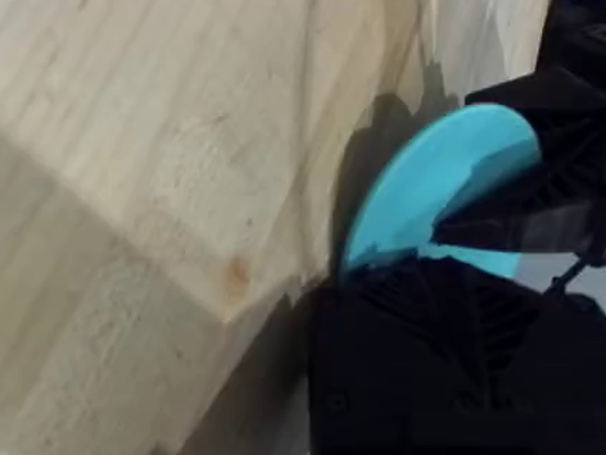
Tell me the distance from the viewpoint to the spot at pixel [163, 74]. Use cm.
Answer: 10.4
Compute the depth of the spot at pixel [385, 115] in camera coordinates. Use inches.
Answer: 8.3
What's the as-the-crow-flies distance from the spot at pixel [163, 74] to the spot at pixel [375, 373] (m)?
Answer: 0.086
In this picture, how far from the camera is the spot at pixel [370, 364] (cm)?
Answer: 13.2
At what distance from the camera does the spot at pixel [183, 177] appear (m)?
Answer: 0.112
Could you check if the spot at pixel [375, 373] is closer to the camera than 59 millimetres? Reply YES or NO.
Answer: NO
